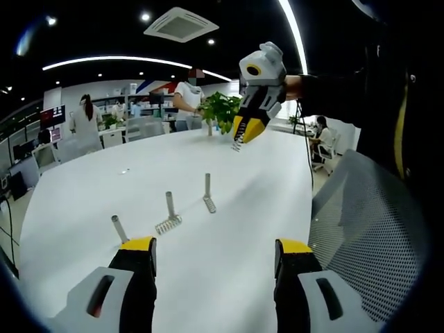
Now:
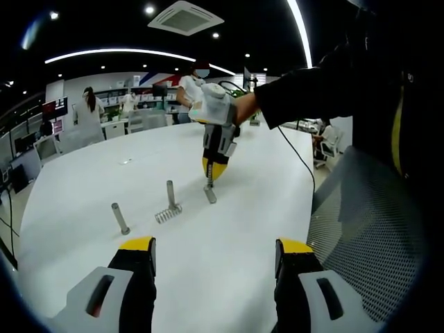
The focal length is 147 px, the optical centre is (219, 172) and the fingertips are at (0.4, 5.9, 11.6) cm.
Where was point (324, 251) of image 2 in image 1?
[325, 256]
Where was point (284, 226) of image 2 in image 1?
[284, 230]
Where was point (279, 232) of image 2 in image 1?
[278, 236]
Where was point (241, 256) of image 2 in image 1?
[241, 263]
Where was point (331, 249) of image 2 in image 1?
[332, 254]
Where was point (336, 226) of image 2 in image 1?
[337, 230]
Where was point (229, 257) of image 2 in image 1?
[229, 264]
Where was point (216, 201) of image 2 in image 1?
[216, 210]
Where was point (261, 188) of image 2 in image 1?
[260, 194]
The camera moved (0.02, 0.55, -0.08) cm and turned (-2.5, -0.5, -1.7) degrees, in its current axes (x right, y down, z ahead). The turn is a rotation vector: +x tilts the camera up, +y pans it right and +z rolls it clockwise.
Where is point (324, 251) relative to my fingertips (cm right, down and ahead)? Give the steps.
In image 1: (325, 256)
Lens distortion: too large to triangulate
Estimated depth ~ 16.7 cm
Right of the camera ~ 17.1 cm
Down from the camera ~ 12.8 cm
Offset = (right, down, depth) - fingertips = (17.1, 12.8, 16.7) - (0.4, 5.9, 11.6) = (16.7, 6.9, 5.1) cm
Would the fingertips close on that exact spot? no
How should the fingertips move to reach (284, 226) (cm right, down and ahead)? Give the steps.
In image 1: (284, 230)
Lens distortion: too large to triangulate
Estimated depth ~ 23.8 cm
Right of the camera ~ 12.1 cm
Down from the camera ~ 9.9 cm
Offset = (right, down, depth) - fingertips = (12.1, 9.9, 23.8) - (0.4, 5.9, 11.6) = (11.7, 4.0, 12.2) cm
Would the fingertips close on that exact spot? no
